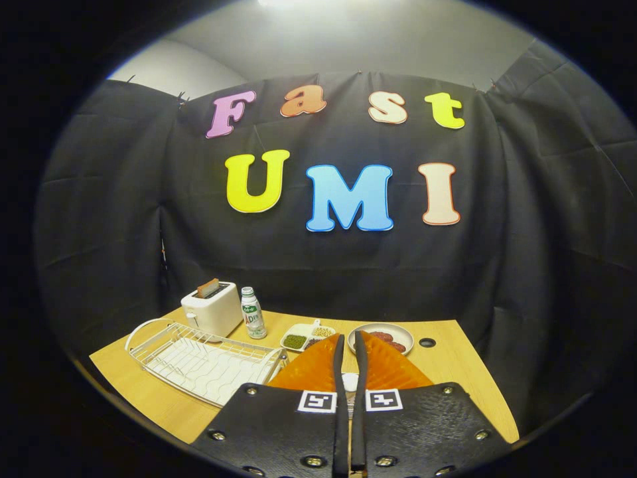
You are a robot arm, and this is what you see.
How far from the camera would you say the toaster at x=212, y=308 is (cm)? A rough figure will do.
57
Find the depth of the rack at x=204, y=358. (in cm) A rough figure will do.
47
What depth does the camera see pixel x=328, y=193 at (cm)? A rough figure will do.
87
The table at x=453, y=361 is how far from the camera (cm)? A rough figure will do.
42
